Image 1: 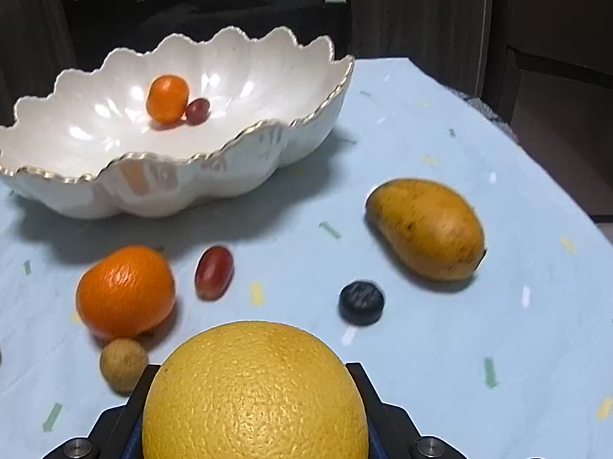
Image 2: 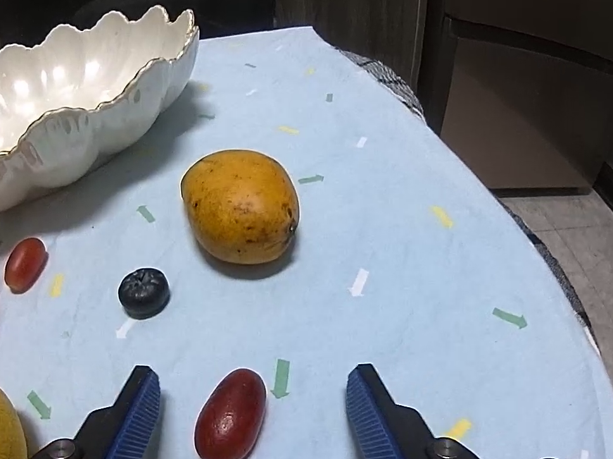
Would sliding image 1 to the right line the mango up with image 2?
no
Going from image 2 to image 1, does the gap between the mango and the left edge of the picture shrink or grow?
grow
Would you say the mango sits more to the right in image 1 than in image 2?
yes
